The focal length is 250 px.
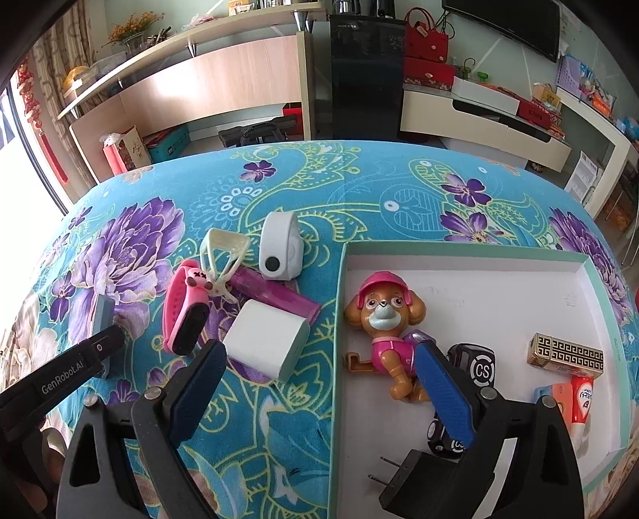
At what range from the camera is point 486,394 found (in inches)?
2.49

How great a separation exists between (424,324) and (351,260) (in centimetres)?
7.1

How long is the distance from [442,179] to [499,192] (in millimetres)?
84

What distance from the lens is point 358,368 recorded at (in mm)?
135

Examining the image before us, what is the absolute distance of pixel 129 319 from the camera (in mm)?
172

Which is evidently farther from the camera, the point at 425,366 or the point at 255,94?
the point at 255,94

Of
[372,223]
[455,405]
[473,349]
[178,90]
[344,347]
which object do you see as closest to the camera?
[455,405]

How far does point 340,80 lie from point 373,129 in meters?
0.303

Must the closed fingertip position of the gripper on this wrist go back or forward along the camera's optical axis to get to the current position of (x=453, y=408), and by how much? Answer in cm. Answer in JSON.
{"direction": "back", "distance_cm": 6.1}

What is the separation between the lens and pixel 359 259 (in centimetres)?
17.8

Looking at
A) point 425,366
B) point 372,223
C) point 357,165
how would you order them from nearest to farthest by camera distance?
point 425,366 → point 372,223 → point 357,165

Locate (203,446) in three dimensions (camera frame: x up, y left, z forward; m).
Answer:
(-0.112, 0.074, 0.117)

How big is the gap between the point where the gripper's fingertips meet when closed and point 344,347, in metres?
0.026

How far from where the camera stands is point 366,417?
0.127 m

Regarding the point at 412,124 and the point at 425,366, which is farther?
the point at 412,124

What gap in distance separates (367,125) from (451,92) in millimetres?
561

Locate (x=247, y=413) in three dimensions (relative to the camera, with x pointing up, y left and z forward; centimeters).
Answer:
(-8.8, 4.5, 13.4)

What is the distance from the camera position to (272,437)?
12.4 cm

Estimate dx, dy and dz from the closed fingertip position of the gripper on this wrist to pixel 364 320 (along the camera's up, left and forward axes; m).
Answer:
(0.010, -0.026, 0.009)

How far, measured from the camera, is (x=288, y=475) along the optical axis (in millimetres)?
109

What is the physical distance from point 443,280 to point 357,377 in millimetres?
102

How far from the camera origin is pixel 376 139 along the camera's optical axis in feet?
3.507

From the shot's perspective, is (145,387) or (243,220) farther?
(243,220)

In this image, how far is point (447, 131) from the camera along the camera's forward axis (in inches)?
39.05

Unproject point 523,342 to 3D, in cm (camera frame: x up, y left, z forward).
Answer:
(-5.4, -16.3, 13.8)

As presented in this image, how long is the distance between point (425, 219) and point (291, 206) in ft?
0.429

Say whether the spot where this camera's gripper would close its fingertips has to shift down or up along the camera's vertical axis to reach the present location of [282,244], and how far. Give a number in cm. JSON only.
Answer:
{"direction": "up", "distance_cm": 5.6}
